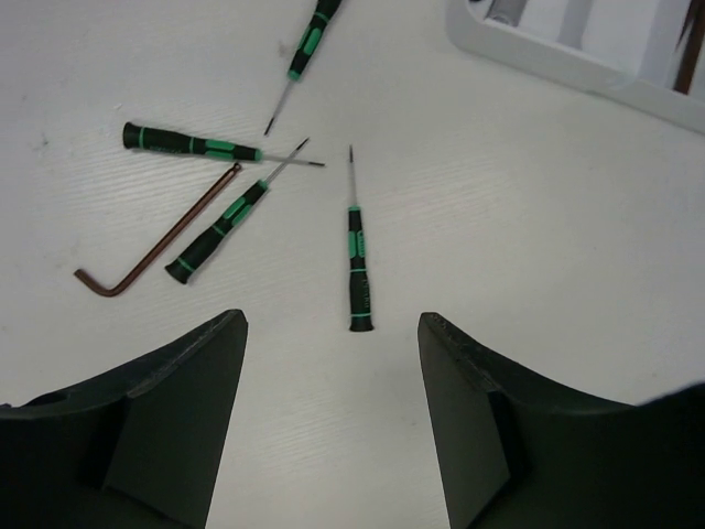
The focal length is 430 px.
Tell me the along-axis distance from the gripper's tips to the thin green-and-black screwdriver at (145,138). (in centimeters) 18.5 centimeters from the fingertips.
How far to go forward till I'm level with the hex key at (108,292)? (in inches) Approximately 4.3 inches.
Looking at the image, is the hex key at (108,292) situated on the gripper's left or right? I'd say left.
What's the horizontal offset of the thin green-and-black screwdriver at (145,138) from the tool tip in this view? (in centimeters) Roughly 14.0 centimeters left.
